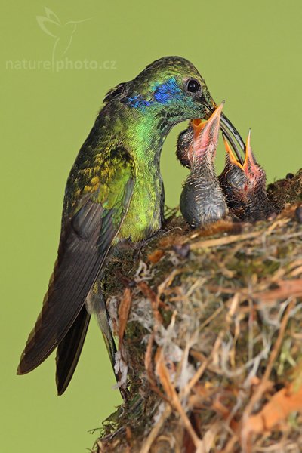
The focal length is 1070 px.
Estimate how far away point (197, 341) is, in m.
0.222
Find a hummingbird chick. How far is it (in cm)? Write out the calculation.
Pixel: (201, 172)
Endpoints: (199, 119), (202, 225)
Apparent span = √((202 − 199)² + (225 − 119)²) = 106 px
Real span ≈ 2.8 cm
Depth = focal length × real span / apparent span = 1070 × 2.8 / 106 = 28.3 cm
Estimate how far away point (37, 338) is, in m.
0.262
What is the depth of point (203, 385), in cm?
22.0
